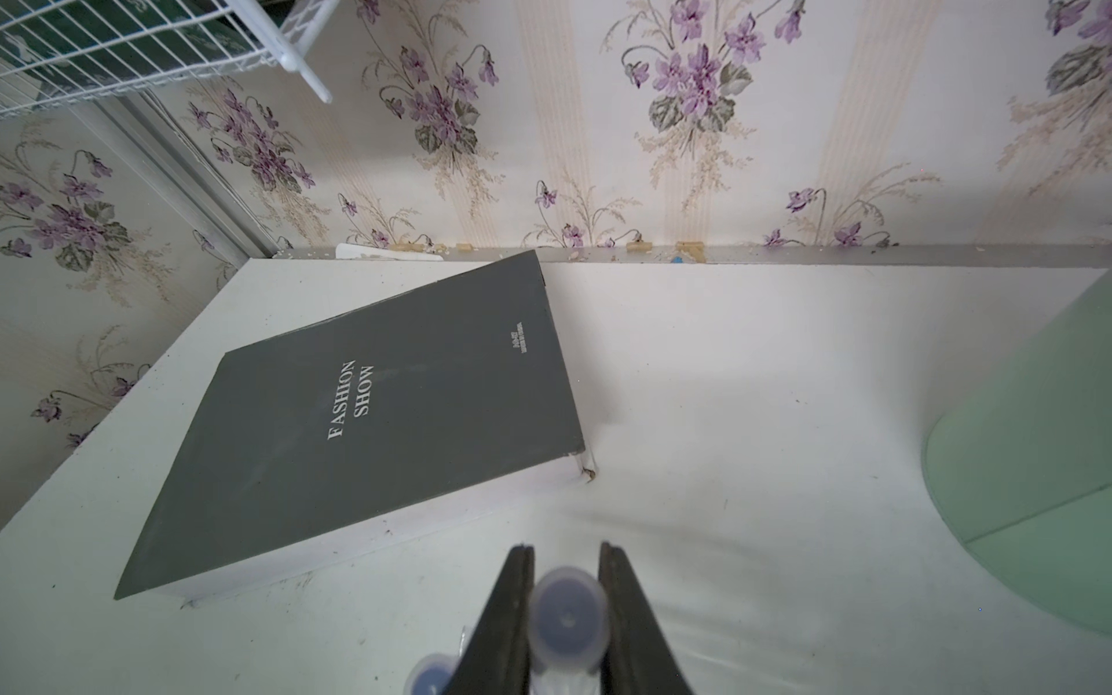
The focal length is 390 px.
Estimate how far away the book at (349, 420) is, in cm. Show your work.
Physical size ≈ 26.9 cm
Edges: (161, 490), (559, 344)
Size in the image = √((559 - 161)² + (490 - 344)²) = 424 px
Distance = focal length · physical size / size in the image = 390 · 26.9 / 424 = 24.7 cm
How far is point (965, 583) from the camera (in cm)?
17.9
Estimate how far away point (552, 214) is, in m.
0.384
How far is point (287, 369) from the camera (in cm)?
29.3
